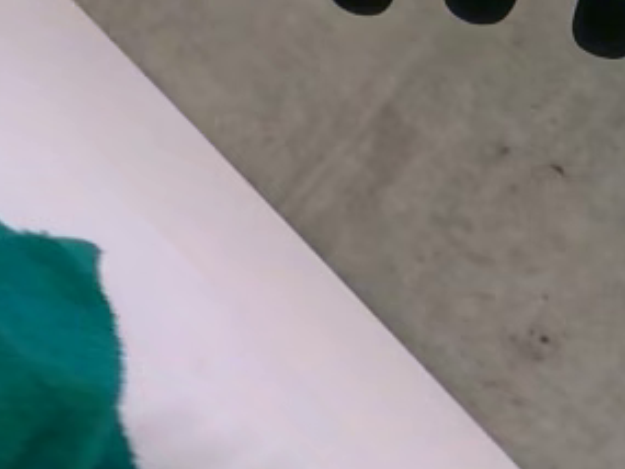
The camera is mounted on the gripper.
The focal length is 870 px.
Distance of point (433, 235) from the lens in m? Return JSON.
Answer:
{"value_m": 0.660}
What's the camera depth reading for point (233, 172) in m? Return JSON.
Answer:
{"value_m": 0.716}
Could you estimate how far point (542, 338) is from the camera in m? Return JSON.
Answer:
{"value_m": 0.628}
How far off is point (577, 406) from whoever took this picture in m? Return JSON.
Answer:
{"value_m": 0.618}
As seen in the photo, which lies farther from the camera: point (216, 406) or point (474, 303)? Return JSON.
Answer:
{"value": "point (474, 303)"}
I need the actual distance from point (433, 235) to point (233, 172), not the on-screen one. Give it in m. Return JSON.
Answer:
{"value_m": 0.172}
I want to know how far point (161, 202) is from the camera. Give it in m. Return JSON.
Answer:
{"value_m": 0.569}
